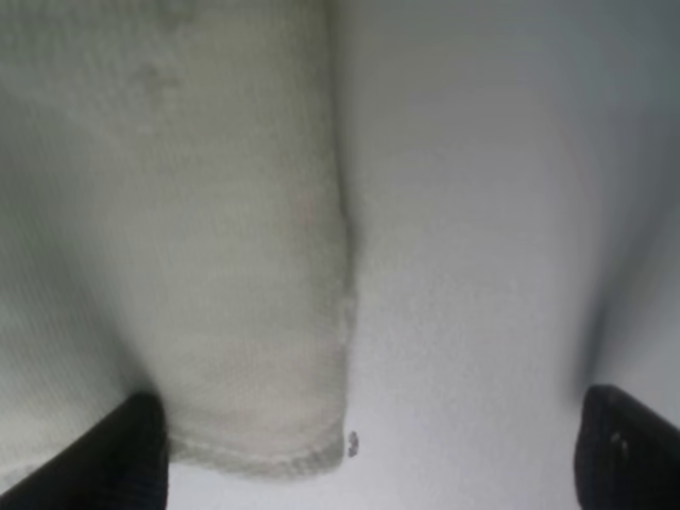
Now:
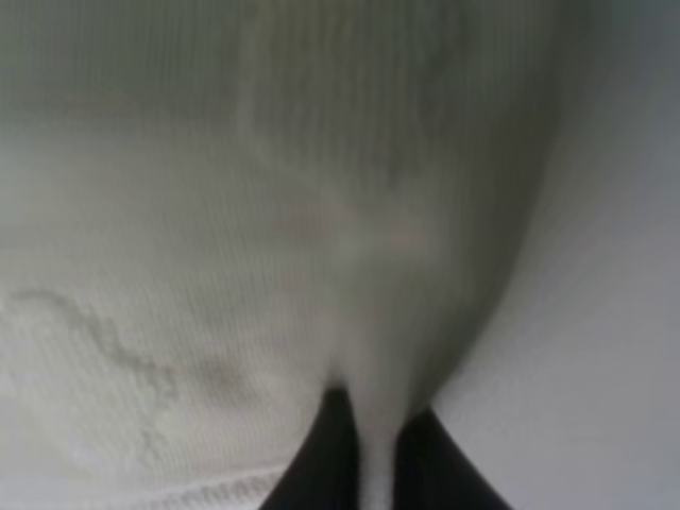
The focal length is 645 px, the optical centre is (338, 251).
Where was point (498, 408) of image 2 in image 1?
[418, 308]
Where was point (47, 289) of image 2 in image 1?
out of view
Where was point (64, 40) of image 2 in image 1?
out of view
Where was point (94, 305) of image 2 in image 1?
out of view
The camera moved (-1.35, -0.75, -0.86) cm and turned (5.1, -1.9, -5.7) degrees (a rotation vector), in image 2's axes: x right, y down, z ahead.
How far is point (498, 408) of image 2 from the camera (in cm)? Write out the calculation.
Match in image 1: (418, 308)
Lens distortion: small
Corrected for the turn = (418, 308) rotated by (-5.1, 1.9, 5.7) degrees = (432, 376)
Shift in x = 432 - 498 = -66 px
Pixels from centre = 432 - 338 = 94 px
Depth = (focal length * move right - pixels from centre * move ahead) / shift = (645 * (-1.35) - 94 * (-0.86)) / (-66) = (-870.75 - (-80.84)) / (-66) = -789.91 / (-66) = 12.0 cm
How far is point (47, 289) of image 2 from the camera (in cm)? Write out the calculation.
Match in image 1: out of view, so can't triangulate
Depth: about 11.3 cm
